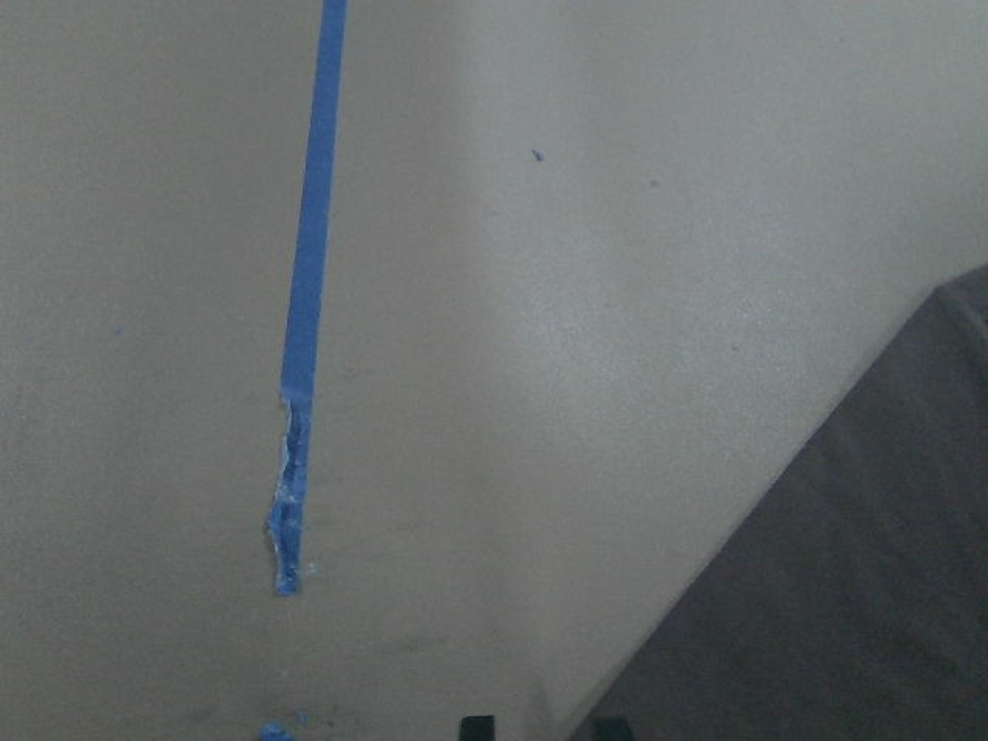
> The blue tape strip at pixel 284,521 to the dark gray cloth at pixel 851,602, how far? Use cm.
Approx. 15.3 cm
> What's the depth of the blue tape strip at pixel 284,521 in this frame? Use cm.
Approx. 19.5 cm
